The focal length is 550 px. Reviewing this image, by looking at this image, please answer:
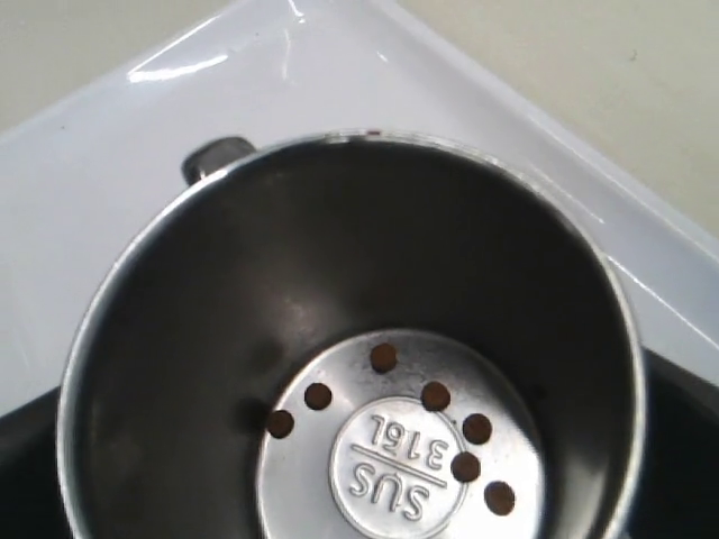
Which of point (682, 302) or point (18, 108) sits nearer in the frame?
point (682, 302)

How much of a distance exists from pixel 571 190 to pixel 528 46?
0.256ft

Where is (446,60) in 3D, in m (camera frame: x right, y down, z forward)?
(0.037, -0.078, 0.232)

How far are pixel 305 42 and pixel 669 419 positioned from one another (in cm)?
21.6

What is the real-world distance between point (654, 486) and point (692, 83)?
17.9cm

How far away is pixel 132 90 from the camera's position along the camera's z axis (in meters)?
0.25

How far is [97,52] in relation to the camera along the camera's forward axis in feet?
0.89

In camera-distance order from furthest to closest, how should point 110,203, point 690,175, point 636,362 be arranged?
point 110,203, point 690,175, point 636,362

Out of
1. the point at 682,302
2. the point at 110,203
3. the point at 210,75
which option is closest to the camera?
the point at 682,302

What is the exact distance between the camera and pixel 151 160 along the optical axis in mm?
227

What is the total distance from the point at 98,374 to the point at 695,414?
9.0 cm

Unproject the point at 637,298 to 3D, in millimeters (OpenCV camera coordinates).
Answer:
(86, 16, 171)

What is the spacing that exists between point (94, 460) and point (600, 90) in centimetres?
21.4

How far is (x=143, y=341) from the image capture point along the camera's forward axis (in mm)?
91

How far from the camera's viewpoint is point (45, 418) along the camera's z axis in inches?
3.15

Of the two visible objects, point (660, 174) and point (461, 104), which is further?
point (461, 104)

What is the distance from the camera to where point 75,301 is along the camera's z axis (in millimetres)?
196

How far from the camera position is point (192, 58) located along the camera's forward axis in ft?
0.82

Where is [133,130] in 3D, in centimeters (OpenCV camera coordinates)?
(-9.5, -4.9, 23.6)

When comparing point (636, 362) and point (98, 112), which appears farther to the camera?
point (98, 112)

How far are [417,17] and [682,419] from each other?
0.698ft

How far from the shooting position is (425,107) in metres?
0.22

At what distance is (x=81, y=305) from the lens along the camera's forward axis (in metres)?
0.20
